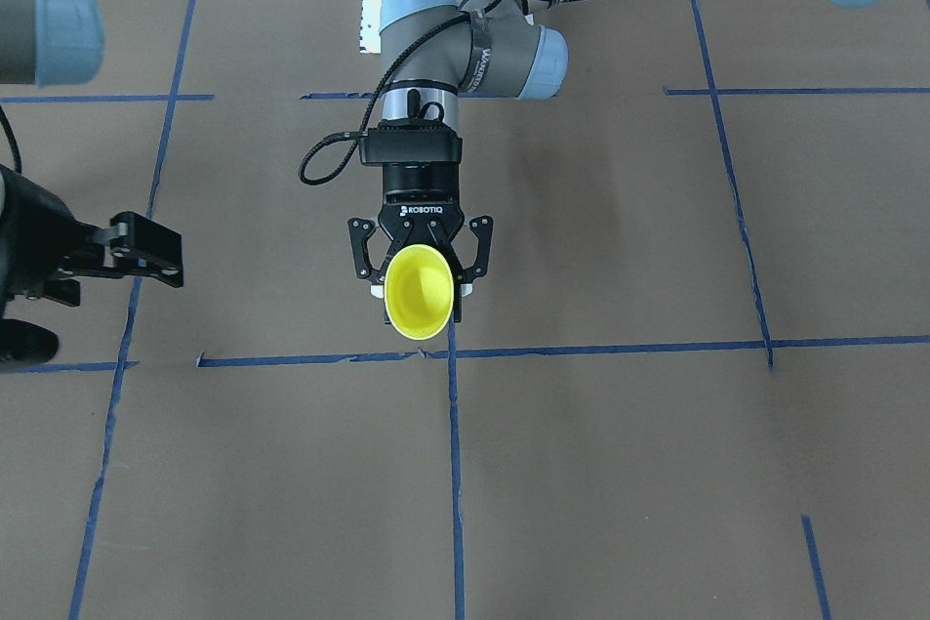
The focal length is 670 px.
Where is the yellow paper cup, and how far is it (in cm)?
(418, 292), 63.3 cm
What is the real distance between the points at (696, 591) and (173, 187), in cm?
82.3
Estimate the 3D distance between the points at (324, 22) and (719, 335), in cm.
74.5
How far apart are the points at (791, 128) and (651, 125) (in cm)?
21.2
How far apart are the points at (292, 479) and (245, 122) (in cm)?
50.8
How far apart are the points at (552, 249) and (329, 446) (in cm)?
37.3
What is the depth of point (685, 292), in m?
0.88
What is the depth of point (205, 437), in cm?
78.1
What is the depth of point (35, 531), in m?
0.73
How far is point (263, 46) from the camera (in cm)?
101.6
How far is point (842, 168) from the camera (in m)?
0.97
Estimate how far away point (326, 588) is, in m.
0.72
